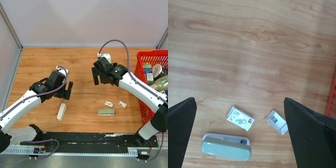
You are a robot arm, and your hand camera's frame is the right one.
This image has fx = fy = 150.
What distance is the green stapler at pixel [226, 148] from the robot's fingertips? (Unit: inches)
7.5 inches

